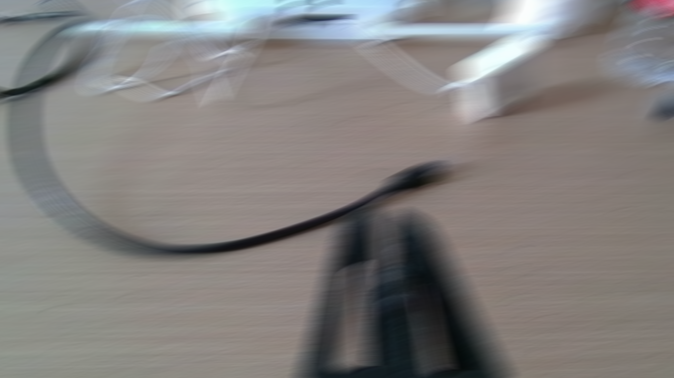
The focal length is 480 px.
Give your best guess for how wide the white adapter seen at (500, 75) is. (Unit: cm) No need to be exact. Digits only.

7

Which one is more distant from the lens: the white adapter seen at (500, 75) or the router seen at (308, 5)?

router

